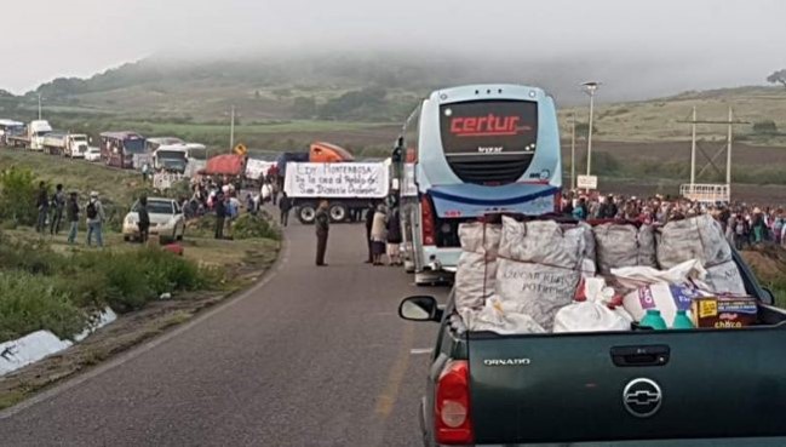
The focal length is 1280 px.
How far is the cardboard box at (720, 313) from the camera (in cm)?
623.0
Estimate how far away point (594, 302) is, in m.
6.102
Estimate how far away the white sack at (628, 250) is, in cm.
731.6
